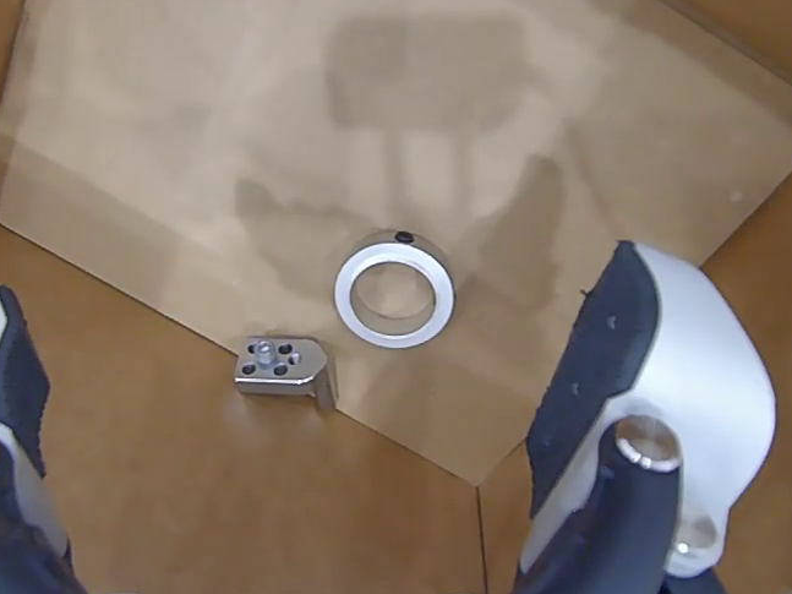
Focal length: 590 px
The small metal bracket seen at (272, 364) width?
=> 2.7 cm.
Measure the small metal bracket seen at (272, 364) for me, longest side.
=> 4.4 cm.
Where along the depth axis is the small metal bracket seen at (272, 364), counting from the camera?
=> 26.8 cm.
